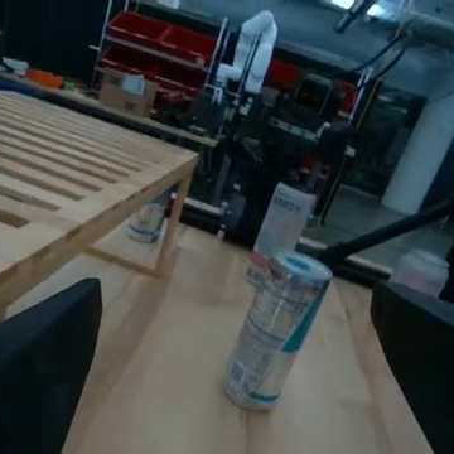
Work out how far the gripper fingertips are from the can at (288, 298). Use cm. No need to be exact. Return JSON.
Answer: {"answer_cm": 22}
